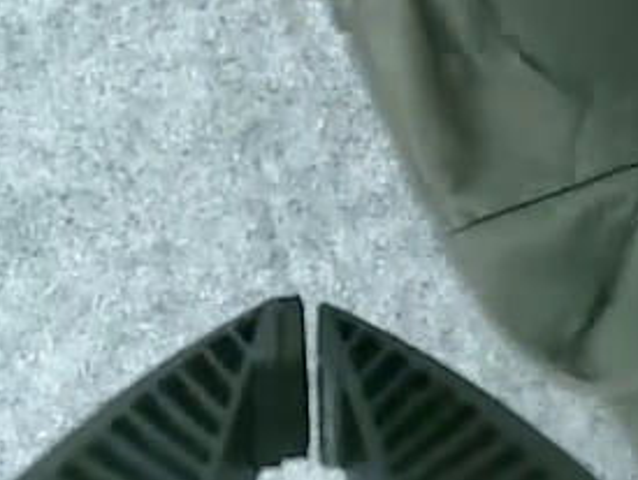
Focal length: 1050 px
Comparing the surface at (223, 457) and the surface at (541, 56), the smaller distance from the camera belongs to the surface at (223, 457).
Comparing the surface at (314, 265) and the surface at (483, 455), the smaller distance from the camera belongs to the surface at (483, 455).
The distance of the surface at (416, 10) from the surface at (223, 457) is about 5.4 inches.
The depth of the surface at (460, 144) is 8.8 inches.
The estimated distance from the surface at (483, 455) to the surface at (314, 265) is 5.6 inches.
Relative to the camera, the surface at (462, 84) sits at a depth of 8.8 inches.
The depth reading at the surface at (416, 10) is 8.7 inches.
